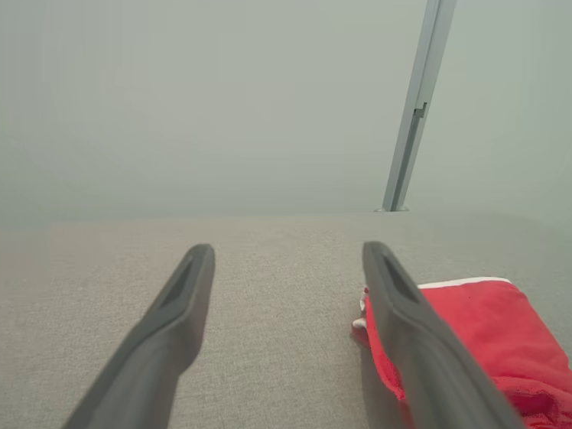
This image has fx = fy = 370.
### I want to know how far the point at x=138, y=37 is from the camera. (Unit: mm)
About 651 mm from the camera.

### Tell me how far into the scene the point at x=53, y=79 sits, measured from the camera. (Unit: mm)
That's 643 mm.

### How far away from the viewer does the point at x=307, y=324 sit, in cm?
Close to 30.9 cm.

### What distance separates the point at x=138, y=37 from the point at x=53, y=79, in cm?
That's roughly 16.2 cm.

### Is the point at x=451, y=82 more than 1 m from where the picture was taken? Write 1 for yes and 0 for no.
0

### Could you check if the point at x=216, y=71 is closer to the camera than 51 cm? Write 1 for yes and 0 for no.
0

